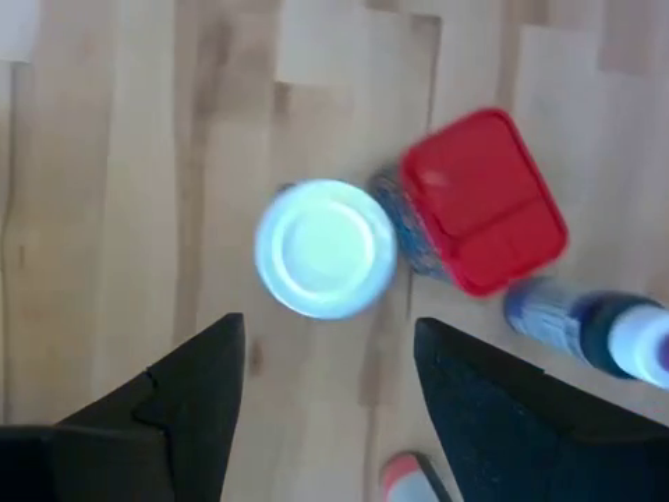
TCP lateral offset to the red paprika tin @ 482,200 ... Right 6.3cm
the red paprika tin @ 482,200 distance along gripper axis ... 7.1cm
